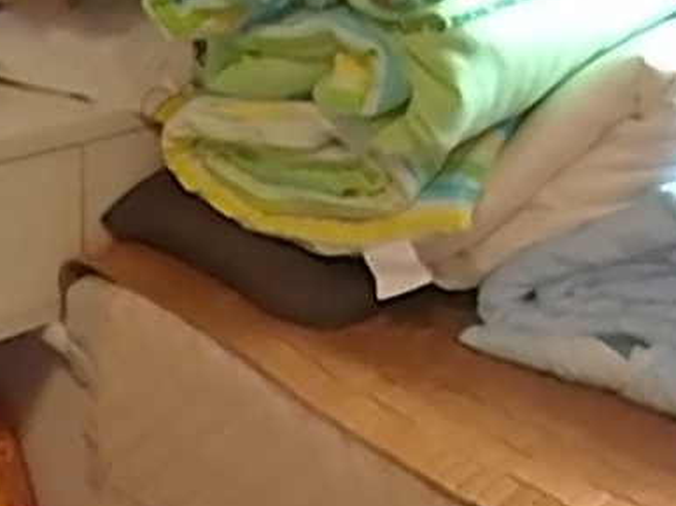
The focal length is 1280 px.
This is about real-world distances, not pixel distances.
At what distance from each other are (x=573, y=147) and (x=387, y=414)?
9.27 inches

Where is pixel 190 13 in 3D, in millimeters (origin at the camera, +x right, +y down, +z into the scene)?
(-118, -192, 1015)

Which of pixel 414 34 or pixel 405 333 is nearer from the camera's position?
pixel 414 34

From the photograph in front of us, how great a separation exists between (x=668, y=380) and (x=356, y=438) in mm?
242

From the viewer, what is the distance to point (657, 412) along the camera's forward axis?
954 millimetres

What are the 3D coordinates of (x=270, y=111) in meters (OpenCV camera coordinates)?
(-0.055, -0.115, 1.038)

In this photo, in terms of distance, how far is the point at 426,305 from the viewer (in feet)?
3.40

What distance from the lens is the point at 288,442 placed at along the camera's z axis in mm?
944

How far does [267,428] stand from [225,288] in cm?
16.6

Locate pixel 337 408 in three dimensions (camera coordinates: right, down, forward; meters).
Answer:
(-0.001, 0.110, 0.915)

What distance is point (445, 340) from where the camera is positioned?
3.327 feet

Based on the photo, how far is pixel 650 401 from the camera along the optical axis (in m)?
0.98

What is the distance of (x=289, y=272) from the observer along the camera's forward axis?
1071mm

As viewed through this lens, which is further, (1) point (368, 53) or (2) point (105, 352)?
(2) point (105, 352)

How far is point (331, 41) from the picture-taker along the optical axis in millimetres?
962

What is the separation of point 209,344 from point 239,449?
0.281ft

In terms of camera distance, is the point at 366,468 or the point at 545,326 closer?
the point at 366,468

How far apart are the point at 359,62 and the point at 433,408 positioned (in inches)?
10.11

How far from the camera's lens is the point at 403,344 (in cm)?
99.9

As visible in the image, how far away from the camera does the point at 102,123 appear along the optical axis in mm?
1168

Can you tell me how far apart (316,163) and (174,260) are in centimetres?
17.2
